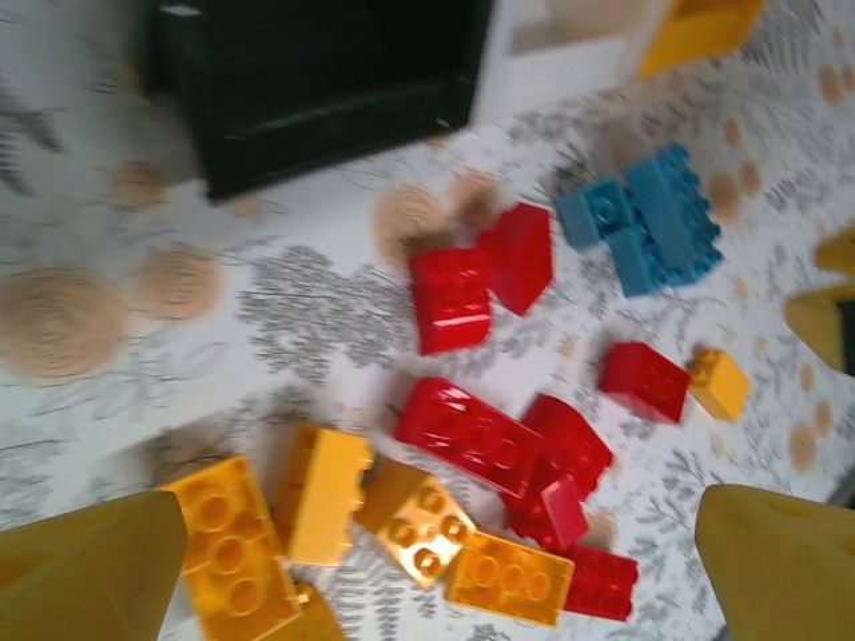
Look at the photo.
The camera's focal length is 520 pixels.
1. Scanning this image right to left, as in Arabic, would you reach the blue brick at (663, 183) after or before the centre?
before
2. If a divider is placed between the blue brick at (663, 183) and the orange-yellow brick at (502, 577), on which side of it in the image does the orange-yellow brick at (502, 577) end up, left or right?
left
